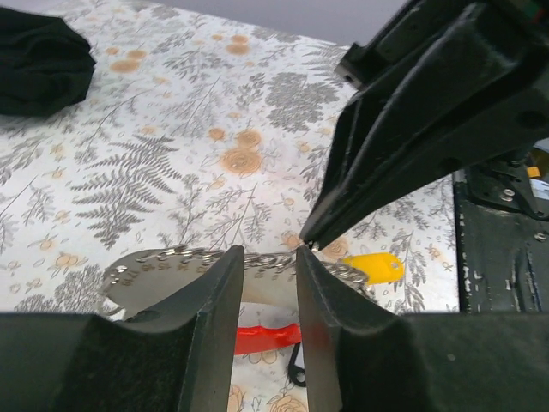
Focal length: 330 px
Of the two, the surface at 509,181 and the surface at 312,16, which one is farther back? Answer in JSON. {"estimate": "surface at 312,16"}
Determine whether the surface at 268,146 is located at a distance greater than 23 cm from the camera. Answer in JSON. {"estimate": true}
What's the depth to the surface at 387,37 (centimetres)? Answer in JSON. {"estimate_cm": 13.4}
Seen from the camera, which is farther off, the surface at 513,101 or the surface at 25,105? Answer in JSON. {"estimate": "surface at 25,105"}
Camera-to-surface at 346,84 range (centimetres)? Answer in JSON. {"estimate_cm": 50.8}
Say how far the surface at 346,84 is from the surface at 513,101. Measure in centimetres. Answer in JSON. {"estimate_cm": 43.4}
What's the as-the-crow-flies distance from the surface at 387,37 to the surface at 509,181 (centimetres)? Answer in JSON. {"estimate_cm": 32.8}
